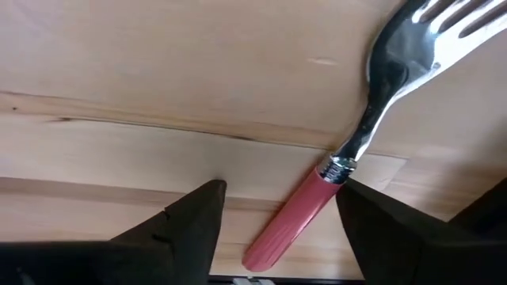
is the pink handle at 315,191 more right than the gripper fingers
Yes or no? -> Yes
